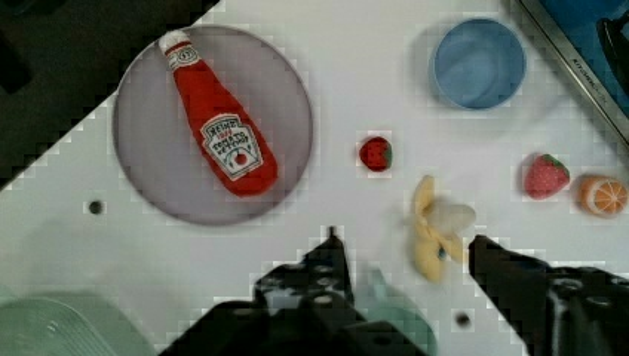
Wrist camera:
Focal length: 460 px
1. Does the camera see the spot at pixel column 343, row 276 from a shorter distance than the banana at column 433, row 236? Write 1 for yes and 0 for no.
1
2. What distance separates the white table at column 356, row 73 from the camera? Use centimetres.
Approximately 59.6 centimetres.
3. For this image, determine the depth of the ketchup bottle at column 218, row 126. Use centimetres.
Somewhere near 52.3 centimetres.
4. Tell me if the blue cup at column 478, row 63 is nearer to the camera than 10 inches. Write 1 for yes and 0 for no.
0
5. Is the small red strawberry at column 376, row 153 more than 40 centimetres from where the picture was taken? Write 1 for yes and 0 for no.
1
